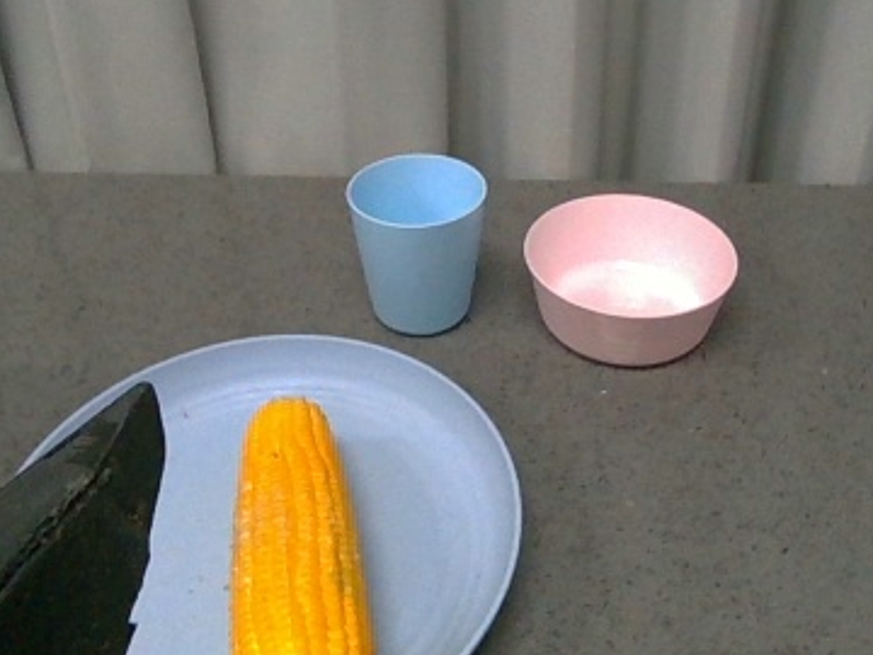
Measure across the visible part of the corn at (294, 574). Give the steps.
Physical size ≈ 5.0 cm
Endpoints: (231, 574), (364, 574)
Size in pixels = 364 - 231 = 133 px
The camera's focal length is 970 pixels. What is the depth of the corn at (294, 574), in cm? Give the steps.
Depth = focal length · physical size / size in pixels = 970 · 5.0 / 133 = 36.5 cm
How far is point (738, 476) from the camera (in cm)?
46.2
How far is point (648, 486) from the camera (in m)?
0.46
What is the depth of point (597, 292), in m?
0.59
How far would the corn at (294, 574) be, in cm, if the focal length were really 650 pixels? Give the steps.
Depth = focal length · physical size / size in pixels = 650 · 5.0 / 133 = 24.4 cm
